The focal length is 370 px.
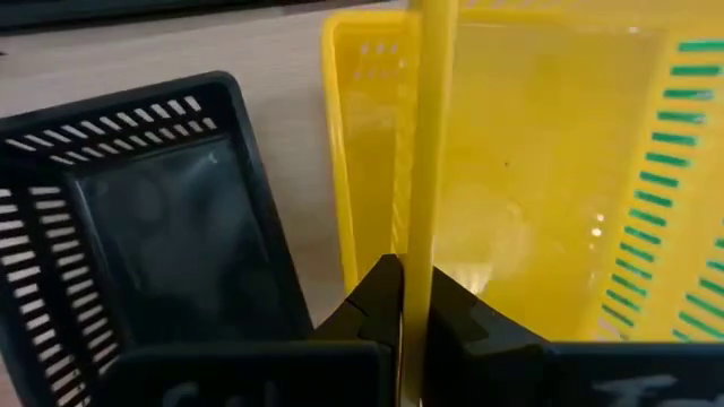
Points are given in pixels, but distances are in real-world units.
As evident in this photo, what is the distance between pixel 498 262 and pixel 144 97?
0.567 feet

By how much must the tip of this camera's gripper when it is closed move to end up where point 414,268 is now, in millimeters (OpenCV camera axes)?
(-1, -7, -40)

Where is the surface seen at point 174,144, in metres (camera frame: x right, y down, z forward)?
(-0.099, -0.033, 0.189)

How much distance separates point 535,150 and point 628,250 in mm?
71

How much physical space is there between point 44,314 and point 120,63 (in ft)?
0.45

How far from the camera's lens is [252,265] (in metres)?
0.20

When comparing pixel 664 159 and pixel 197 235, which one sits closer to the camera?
pixel 664 159

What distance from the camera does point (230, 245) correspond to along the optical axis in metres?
0.20

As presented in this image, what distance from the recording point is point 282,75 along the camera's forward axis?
0.22 meters

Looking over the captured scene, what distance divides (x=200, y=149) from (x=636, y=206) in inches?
8.78

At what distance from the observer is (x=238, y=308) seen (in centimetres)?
20.3

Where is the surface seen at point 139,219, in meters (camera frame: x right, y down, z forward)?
(-0.120, 0.007, 0.193)

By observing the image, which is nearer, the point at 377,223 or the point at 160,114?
the point at 160,114

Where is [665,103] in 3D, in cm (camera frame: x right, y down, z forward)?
(13.7, -4.7, 16.5)

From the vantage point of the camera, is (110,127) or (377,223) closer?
(110,127)

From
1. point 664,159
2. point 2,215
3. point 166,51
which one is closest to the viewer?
point 2,215

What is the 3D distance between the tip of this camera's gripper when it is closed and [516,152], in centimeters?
9.8

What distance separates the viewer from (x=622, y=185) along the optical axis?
0.18 meters

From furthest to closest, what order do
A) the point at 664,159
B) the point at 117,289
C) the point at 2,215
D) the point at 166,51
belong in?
the point at 166,51, the point at 117,289, the point at 664,159, the point at 2,215

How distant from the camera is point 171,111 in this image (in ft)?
0.52

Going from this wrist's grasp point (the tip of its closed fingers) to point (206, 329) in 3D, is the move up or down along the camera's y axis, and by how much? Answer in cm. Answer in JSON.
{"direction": "down", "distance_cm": 4.9}

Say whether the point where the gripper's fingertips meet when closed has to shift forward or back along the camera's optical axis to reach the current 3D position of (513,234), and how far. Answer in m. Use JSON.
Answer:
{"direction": "forward", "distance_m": 0.072}

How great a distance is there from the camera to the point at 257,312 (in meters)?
0.20

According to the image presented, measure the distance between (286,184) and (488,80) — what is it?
121 millimetres

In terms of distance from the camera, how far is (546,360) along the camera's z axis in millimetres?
35

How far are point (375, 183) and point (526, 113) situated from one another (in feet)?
0.26

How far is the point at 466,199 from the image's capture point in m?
0.17
